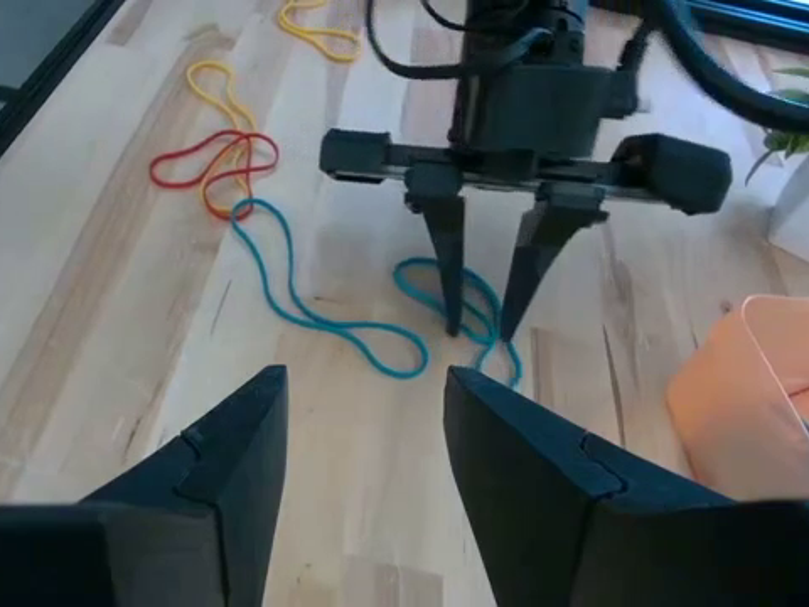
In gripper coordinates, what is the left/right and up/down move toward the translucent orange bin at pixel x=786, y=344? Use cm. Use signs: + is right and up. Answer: [22.3, -6.2]
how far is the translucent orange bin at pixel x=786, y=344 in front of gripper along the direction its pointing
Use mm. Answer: 154
